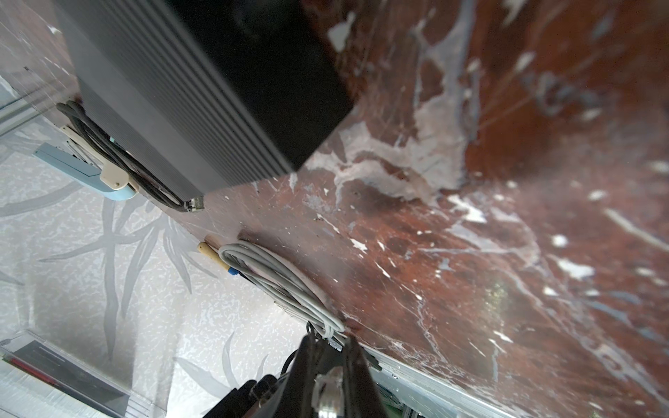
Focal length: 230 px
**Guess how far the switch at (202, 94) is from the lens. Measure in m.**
Roughly 0.053 metres.

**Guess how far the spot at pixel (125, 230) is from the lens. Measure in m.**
Roughly 0.589 metres.

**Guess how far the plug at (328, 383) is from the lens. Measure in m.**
Roughly 0.095 metres.

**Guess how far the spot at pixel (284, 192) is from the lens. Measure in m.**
Roughly 0.134 metres.

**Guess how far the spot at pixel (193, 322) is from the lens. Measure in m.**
Roughly 0.635 metres.

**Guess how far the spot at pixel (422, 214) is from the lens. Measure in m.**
Roughly 0.085 metres.

